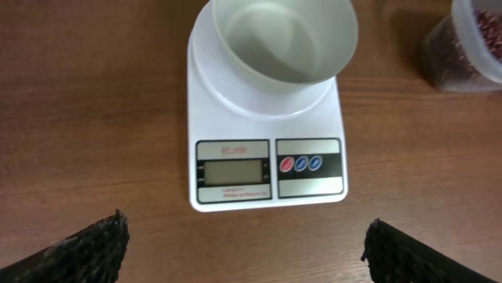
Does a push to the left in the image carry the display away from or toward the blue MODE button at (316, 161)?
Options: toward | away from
away from
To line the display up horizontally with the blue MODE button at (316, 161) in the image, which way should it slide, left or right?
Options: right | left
right
